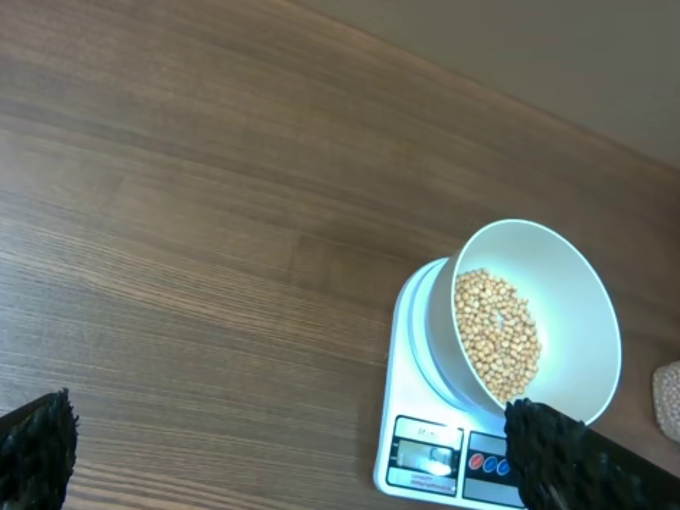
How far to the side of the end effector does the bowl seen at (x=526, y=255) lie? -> Should be 0.200 m right.
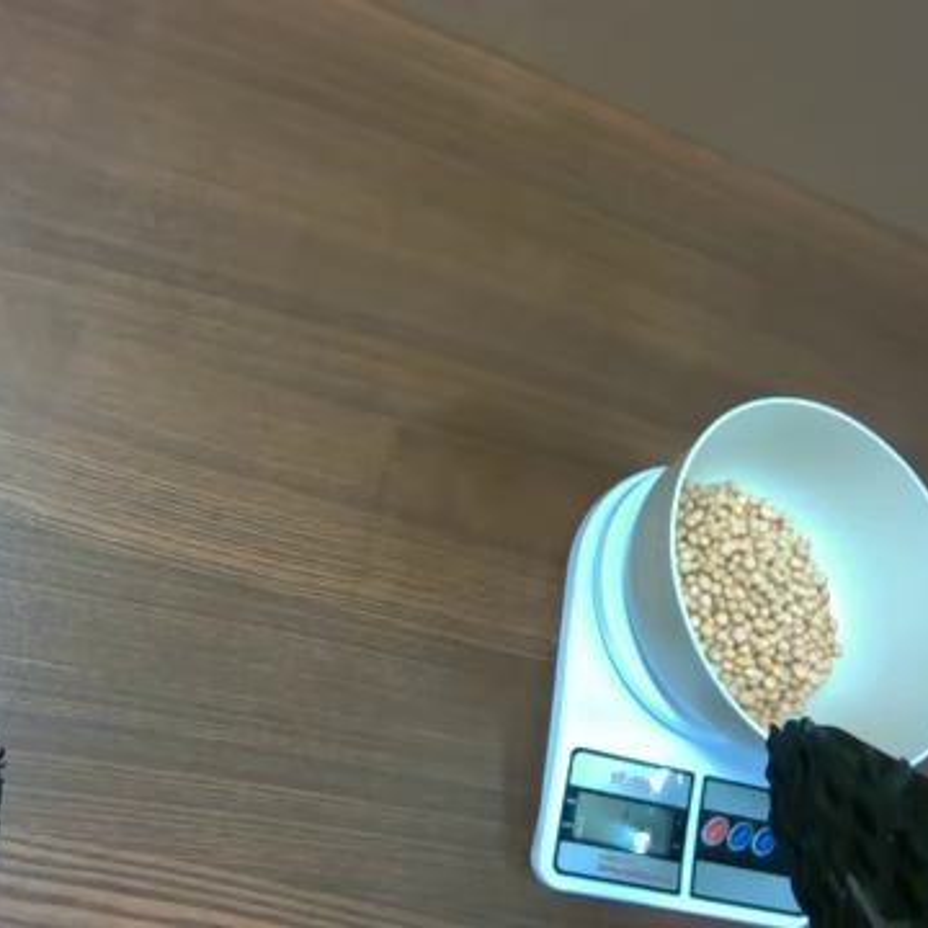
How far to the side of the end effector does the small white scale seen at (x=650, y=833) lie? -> Should be 0.114 m right.
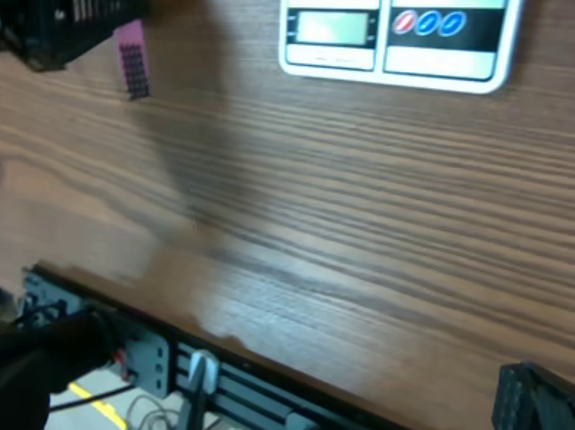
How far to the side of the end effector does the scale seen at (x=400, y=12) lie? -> Should be 0.072 m right.
